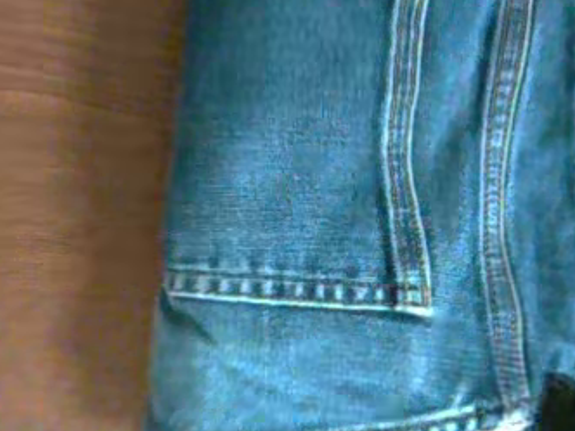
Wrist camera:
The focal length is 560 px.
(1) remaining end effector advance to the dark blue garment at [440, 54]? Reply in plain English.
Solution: I'd say 13.6 cm.
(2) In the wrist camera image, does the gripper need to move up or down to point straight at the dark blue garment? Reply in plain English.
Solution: Move up in the image.
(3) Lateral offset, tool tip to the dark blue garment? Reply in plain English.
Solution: 6.3 cm right.
